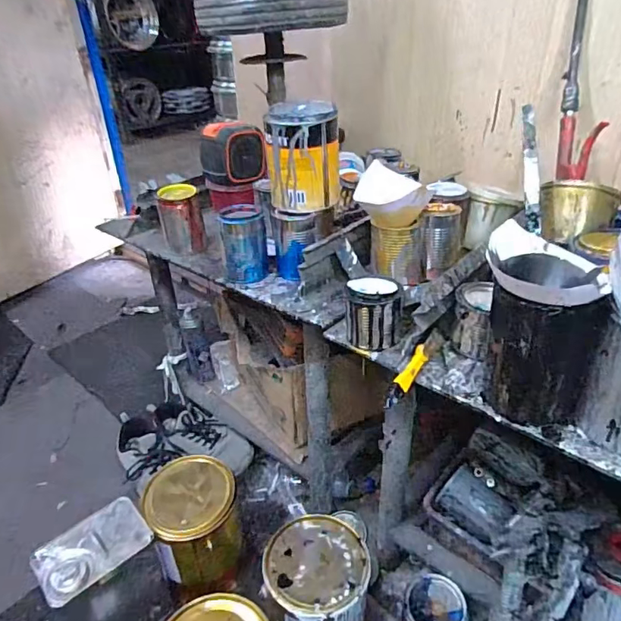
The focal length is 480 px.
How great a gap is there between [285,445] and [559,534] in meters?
0.50

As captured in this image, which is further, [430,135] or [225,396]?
[225,396]

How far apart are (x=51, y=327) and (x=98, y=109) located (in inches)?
32.46

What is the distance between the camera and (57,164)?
67.02 inches

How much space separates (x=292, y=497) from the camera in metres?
1.06

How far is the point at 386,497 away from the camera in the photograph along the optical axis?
828 millimetres

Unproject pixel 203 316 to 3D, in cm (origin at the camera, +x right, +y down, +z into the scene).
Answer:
(-25.0, 1.3, 113.2)

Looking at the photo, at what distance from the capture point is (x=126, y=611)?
0.86 metres

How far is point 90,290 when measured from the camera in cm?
175.8

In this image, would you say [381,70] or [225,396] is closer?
[381,70]

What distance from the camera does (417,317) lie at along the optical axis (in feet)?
1.86

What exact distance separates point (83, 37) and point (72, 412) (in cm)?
129.3

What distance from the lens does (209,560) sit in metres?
0.85

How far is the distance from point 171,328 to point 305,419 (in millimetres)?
389

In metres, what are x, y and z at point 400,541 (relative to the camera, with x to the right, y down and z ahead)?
(0.155, 0.396, 0.833)

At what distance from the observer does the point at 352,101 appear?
3.418 feet

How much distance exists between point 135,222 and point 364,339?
1.803ft

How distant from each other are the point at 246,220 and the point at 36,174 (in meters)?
1.32

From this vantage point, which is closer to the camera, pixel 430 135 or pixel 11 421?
pixel 430 135

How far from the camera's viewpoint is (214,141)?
82.1 centimetres

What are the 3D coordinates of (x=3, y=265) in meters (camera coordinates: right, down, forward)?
(-1.035, -0.152, 1.637)

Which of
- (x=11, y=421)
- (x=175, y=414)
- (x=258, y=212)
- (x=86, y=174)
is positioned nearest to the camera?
(x=258, y=212)

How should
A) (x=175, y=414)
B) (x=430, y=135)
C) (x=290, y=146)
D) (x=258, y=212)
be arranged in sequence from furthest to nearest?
(x=175, y=414) > (x=430, y=135) > (x=258, y=212) > (x=290, y=146)
